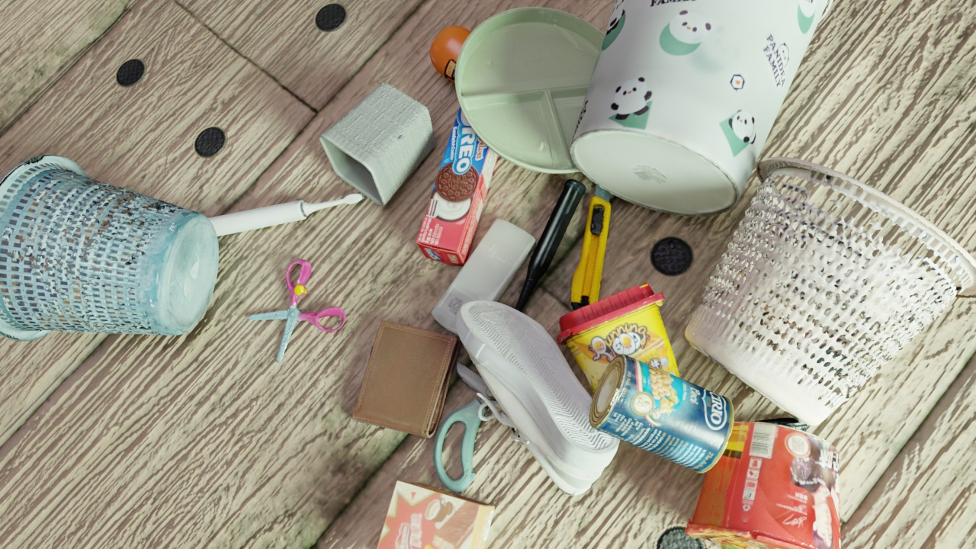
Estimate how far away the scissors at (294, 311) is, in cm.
87.0
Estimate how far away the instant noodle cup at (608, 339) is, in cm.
73.5
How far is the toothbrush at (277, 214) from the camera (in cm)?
91.1
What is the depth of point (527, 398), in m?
0.697
